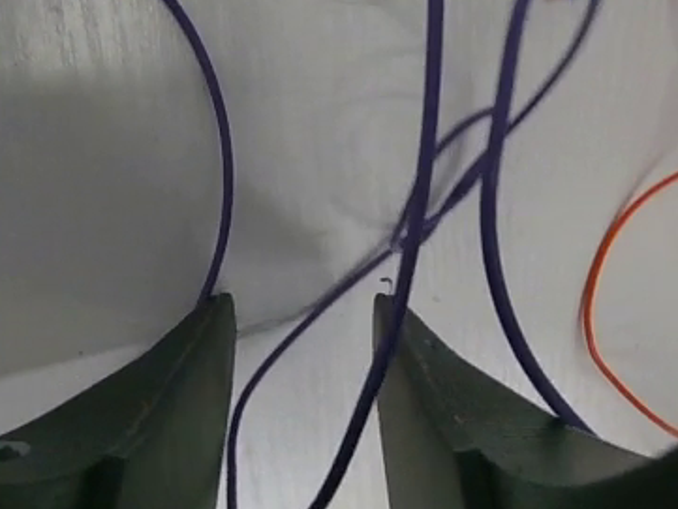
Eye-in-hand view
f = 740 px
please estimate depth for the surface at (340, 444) It's about 17.7 cm away.
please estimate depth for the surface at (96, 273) It's about 13.5 cm away.
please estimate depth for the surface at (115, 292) It's about 13.8 cm away.
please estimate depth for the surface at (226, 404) It's about 14.1 cm away.
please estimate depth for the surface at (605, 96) It's about 18.3 cm away.
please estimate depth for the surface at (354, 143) It's about 15.2 cm away.
